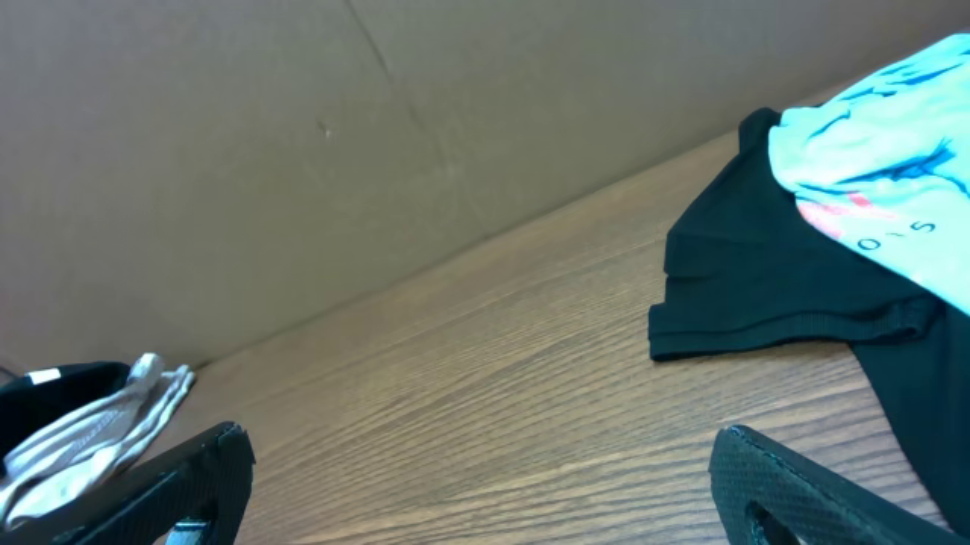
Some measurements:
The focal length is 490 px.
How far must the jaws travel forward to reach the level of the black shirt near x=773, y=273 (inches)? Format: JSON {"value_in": 9.0}
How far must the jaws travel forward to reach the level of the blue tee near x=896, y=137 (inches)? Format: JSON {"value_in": 11.3}
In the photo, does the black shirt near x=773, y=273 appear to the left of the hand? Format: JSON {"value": false}
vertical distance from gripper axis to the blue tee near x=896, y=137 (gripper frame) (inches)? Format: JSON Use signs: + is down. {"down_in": -0.5}
